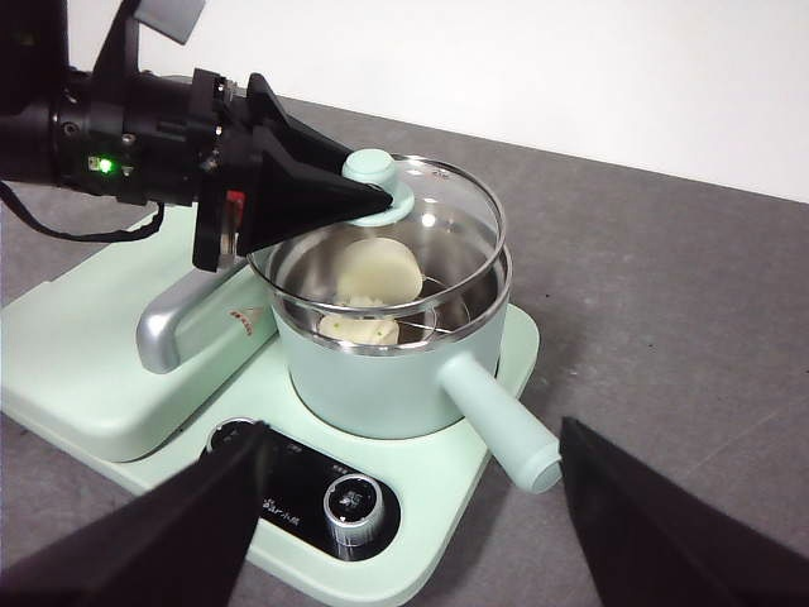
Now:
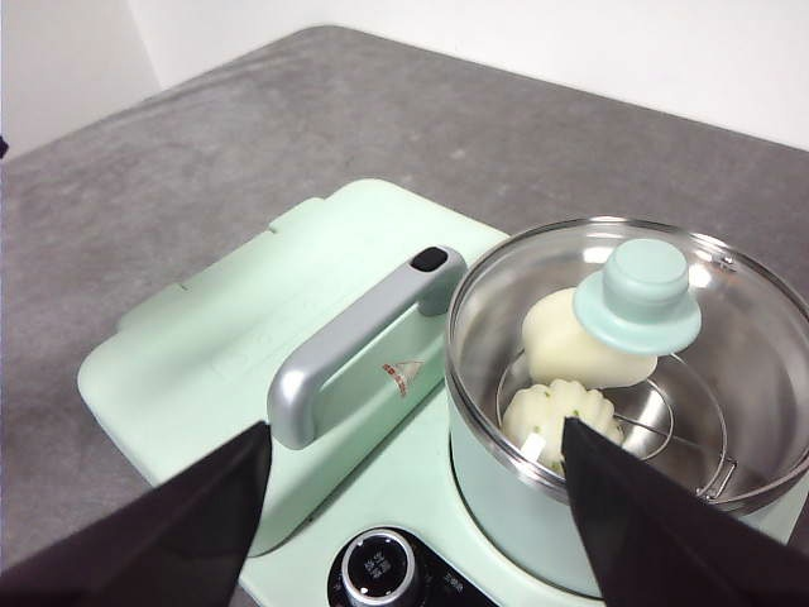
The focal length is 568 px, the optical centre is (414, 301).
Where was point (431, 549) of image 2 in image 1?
[274, 429]
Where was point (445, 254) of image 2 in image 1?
hidden
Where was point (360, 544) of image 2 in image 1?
[219, 428]
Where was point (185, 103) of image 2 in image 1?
hidden
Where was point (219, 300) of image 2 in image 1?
[88, 286]
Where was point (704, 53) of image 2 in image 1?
[478, 84]
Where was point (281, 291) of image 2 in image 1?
[142, 274]
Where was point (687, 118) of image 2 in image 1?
[475, 134]
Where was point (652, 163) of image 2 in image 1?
hidden
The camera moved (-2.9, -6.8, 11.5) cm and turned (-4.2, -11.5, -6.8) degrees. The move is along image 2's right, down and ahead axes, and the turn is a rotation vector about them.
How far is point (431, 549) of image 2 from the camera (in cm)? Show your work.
In image 1: (274, 429)
Lens distortion: small
With the camera's turn undone = (274, 429) rotated by (4.2, 11.5, 6.8) degrees = (380, 373)
Shift in y = 373 - 549 = -176 px
Pixels from centre = 373 - 301 = 72 px
Depth = (focal length * move down - pixels from centre * move ahead) / shift = (568 * (-6.8) - 72 * 11.5) / (-176) = (-3862.4 - 828) / (-176) = -4690.4 / (-176) = 26.6 cm
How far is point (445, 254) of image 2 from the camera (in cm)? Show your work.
In image 1: hidden, so can't triangulate
Depth by eye ~ 31.7 cm
